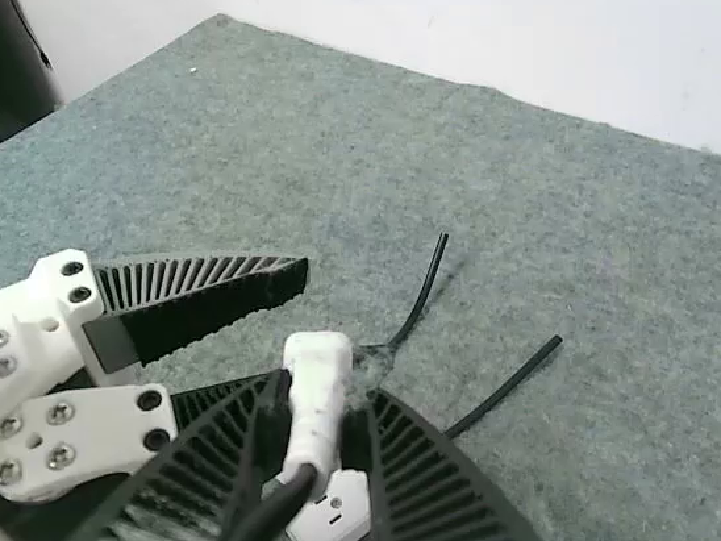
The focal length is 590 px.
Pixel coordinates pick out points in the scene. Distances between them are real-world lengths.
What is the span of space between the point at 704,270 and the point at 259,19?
1.718 feet

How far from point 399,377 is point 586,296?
0.428ft

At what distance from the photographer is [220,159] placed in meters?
0.516

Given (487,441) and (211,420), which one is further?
(487,441)

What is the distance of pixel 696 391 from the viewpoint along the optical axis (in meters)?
0.325

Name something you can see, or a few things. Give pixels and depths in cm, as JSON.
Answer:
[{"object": "plug", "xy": [315, 382], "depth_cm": 11.8}]

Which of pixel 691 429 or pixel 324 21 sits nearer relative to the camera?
pixel 691 429

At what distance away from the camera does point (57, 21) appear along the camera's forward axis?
0.986 metres

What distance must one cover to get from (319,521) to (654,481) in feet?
0.549

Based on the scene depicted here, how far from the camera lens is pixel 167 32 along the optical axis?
804 millimetres

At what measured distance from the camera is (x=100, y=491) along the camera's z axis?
128mm

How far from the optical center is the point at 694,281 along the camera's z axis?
1.231 feet

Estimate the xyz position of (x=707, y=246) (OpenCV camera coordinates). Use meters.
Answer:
(0.227, -0.015, 0.392)

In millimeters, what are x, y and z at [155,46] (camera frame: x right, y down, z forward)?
(-288, -315, 843)

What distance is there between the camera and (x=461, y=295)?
38.7cm

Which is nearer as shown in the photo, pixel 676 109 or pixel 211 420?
pixel 211 420

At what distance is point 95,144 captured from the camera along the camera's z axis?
0.554 m

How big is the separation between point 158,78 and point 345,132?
23.6 centimetres
